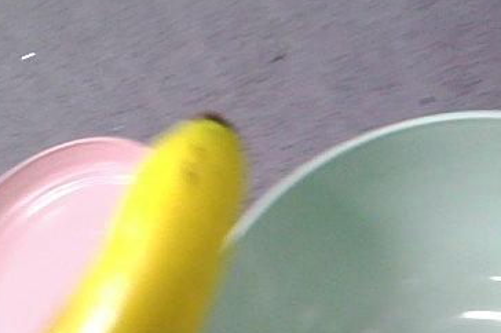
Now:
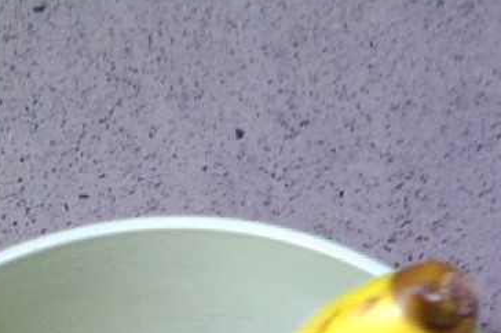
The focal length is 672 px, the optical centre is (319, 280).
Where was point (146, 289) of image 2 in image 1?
[389, 161]
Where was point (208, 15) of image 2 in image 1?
[392, 34]
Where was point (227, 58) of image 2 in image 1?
[410, 58]
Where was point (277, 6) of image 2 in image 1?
[440, 16]
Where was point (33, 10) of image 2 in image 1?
[274, 61]
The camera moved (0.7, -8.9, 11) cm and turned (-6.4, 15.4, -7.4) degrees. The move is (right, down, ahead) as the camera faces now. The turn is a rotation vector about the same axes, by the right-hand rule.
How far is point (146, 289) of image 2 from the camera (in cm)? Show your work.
In image 1: (389, 161)
Lens distortion: small
Corrected for the turn = (389, 161) rotated by (6.4, -15.4, 7.4) degrees = (227, 79)
Disparity in y = 79 - 289 = -210 px
Pixels from centre = 79 - 280 = -201 px
Depth = (focal length * move down - pixels from centre * move ahead) / disparity = (672 * (-8.9) - (-201) * 11) / (-210) = (-5980.8 - (-2211)) / (-210) = -3769.8 / (-210) = 18.0 cm
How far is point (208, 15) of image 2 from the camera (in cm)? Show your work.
In image 1: (392, 34)
Lens distortion: small
Corrected for the turn = (392, 34) rotated by (6.4, -15.4, 7.4) degrees = (248, -55)
Disparity in y = -55 - 15 = -70 px
Pixels from centre = -55 - 280 = -335 px
Depth = (focal length * move down - pixels from centre * move ahead) / disparity = (672 * (-8.9) - (-335) * 11) / (-70) = (-5980.8 - (-3685)) / (-70) = -2295.8 / (-70) = 32.8 cm
